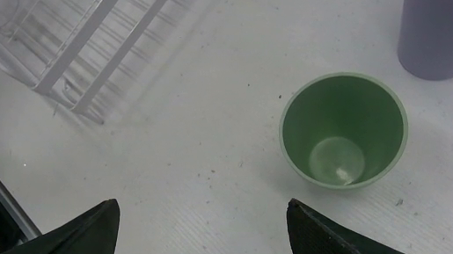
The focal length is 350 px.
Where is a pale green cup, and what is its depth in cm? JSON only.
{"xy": [344, 130], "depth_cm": 30.0}
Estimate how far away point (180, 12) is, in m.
0.410
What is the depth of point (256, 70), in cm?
36.1
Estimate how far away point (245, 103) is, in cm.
35.7
